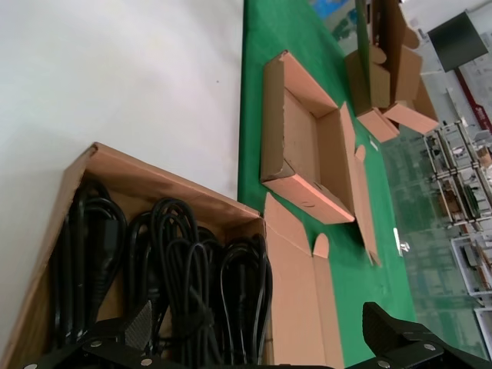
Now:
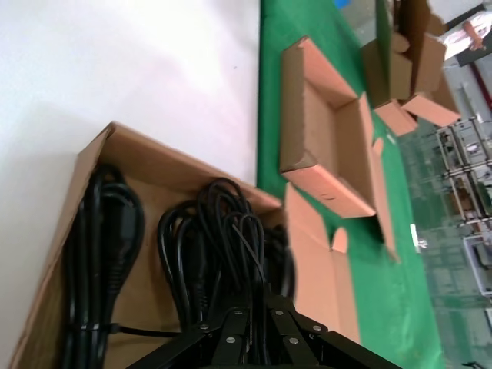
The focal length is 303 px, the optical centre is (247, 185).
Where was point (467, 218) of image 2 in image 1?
[454, 220]
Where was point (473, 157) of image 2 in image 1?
[459, 160]
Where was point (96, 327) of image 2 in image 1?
[80, 333]
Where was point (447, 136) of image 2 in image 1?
[434, 140]
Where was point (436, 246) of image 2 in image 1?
[424, 247]
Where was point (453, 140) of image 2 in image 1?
[440, 143]
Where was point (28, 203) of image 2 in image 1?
[16, 218]
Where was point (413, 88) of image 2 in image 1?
[394, 96]
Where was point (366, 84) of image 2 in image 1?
[349, 92]
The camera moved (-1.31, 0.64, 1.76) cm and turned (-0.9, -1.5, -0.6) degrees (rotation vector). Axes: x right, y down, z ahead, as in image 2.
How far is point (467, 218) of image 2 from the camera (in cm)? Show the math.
Same point in image 1: (454, 220)
Lens distortion: small
With the camera's turn undone = (454, 220) rotated by (0.9, 1.5, 0.6) degrees = (465, 218)
Disparity in x = 465 - 467 = -2 px, too small to triangulate
Estimated depth ≈ 413.8 cm
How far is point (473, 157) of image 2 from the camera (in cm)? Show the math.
Same point in image 1: (459, 160)
Lens distortion: small
With the camera's turn undone = (459, 160) rotated by (0.9, 1.5, 0.6) degrees = (472, 157)
Disparity in x = 472 - 473 = -1 px, too small to triangulate
Estimated depth ≈ 434.4 cm
